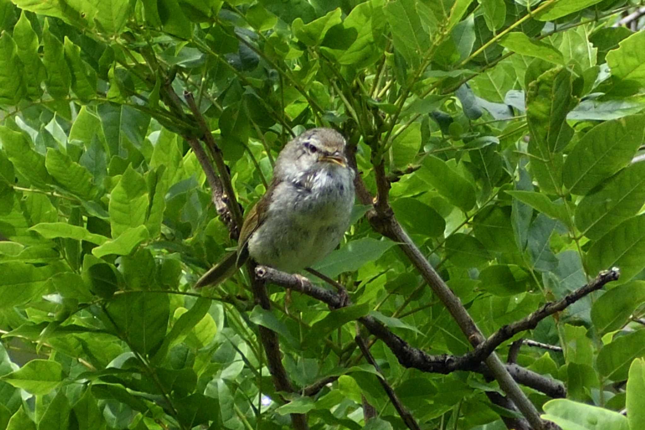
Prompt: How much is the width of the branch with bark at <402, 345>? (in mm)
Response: 10 mm

